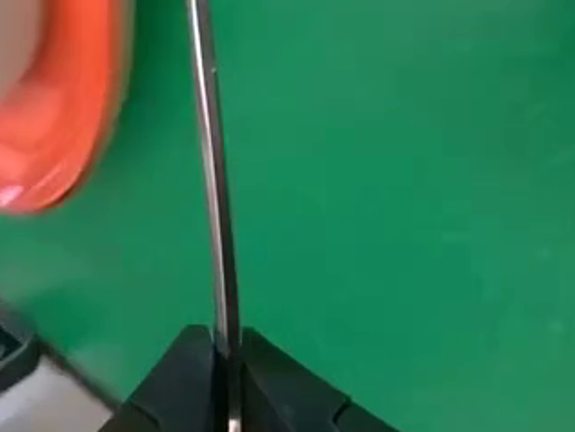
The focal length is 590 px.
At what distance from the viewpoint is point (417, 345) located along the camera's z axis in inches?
8.33

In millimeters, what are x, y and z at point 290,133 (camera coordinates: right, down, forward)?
(0, -27, 205)

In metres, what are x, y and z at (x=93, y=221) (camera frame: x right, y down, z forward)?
(-0.100, 0.002, 0.296)

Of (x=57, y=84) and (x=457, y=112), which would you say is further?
(x=57, y=84)

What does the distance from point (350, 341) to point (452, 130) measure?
9.1 cm

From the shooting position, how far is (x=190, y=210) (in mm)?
250

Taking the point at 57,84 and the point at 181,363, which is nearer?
the point at 181,363

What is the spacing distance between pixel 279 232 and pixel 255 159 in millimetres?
29

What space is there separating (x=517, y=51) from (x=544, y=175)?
3.2 cm

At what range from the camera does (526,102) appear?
161 millimetres

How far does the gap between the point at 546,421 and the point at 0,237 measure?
1.070 feet

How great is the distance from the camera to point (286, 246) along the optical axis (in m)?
0.227

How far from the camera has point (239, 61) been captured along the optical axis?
0.670 ft

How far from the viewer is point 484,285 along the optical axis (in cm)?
18.8

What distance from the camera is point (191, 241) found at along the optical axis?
0.257 metres

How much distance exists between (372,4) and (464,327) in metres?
0.101

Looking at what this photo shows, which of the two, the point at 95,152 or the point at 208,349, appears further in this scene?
the point at 95,152

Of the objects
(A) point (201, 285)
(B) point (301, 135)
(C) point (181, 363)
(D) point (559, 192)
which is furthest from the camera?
(A) point (201, 285)

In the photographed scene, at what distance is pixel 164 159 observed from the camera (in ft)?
0.807

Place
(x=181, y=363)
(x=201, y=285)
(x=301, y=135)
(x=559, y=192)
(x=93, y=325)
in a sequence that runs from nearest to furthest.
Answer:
1. (x=181, y=363)
2. (x=559, y=192)
3. (x=301, y=135)
4. (x=201, y=285)
5. (x=93, y=325)

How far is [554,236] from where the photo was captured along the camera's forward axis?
0.171m

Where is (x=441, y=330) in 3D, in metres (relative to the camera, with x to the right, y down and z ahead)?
(0.049, 0.038, 0.204)

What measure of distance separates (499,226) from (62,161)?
171 mm
